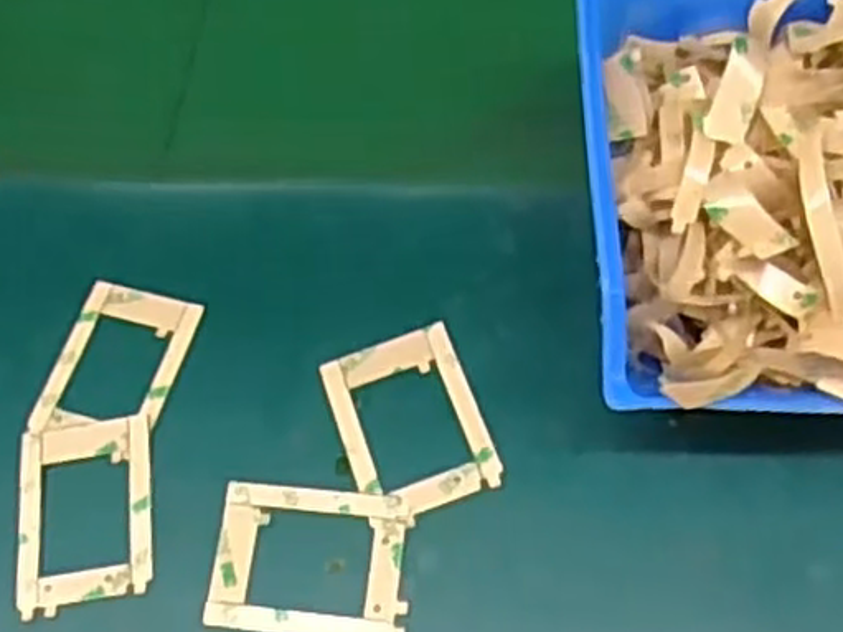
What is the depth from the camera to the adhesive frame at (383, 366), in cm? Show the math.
Edge pixels: (436, 321), (497, 488)
Real size parallel to the image plane: about 5.1 cm
Size in pixels = sqrt((497 - 436)^2 + (488 - 321)^2) = 178 px
Focal length: about 1090 px
Depth = focal length * real size / size in pixels = 1090 * 5.1 / 178 = 31.2 cm
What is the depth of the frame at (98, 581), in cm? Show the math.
Edge pixels: (82, 423), (82, 603)
Real size parallel to the image plane: about 5.2 cm
Size in pixels = 603 - 423 = 180 px
Depth = focal length * real size / size in pixels = 1090 * 5.2 / 180 = 31.5 cm
